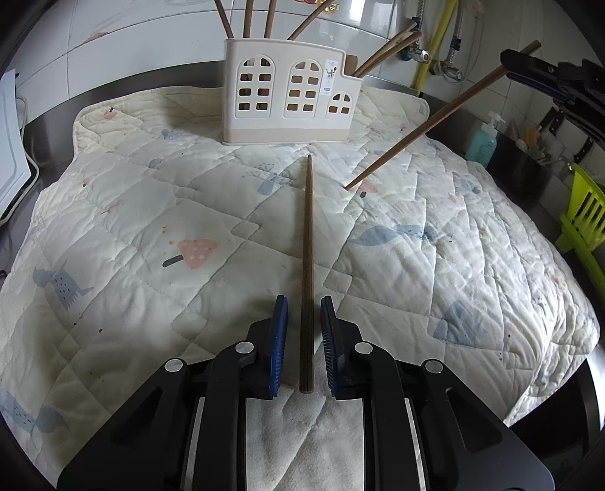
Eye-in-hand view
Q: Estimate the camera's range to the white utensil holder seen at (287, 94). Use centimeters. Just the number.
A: 24.7
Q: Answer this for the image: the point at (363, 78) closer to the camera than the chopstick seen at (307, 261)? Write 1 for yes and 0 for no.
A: 0
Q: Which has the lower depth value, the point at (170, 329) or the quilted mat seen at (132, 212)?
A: point at (170, 329)
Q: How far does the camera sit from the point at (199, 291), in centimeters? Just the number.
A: 12.3
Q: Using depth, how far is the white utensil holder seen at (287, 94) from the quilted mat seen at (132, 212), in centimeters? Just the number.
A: 22.1
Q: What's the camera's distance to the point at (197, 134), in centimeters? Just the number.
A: 29.3
